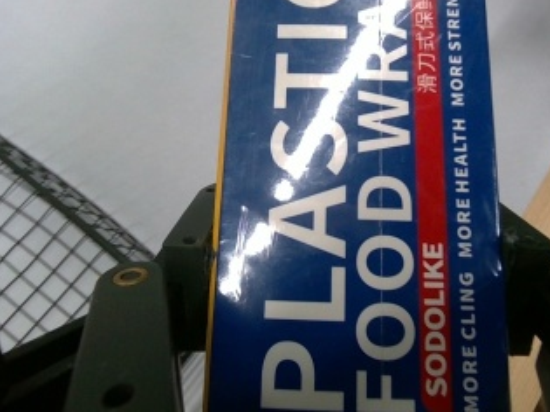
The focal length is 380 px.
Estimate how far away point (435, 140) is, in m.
0.06
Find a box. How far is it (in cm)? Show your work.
Location: (358, 325)
Endpoints: (219, 202), (496, 202)
Size in pixels = 496 - 219 = 277 px
Actual size ≈ 4.7 cm
Depth = focal length * actual size / size in pixels = 380 * 4.7 / 277 = 6.4 cm
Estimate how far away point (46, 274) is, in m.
0.21
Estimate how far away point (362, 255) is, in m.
0.06
